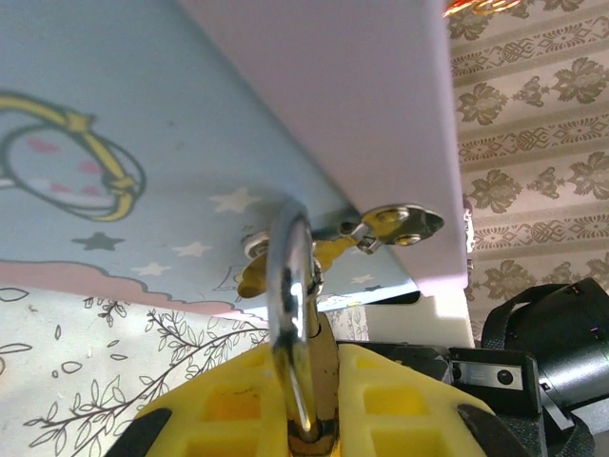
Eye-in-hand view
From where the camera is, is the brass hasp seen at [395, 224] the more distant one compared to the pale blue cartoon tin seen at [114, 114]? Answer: yes
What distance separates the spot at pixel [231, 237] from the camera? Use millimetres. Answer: The spot at pixel [231, 237] sits about 80 mm away.
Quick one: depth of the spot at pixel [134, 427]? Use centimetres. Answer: The camera is 5.9 cm from the spot at pixel [134, 427].
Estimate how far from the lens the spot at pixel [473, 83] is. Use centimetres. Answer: I'd say 59.3 cm.
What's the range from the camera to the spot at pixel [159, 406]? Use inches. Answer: About 2.6 in from the camera.
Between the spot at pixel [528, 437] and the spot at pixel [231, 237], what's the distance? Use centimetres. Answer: I'd say 14.3 cm.
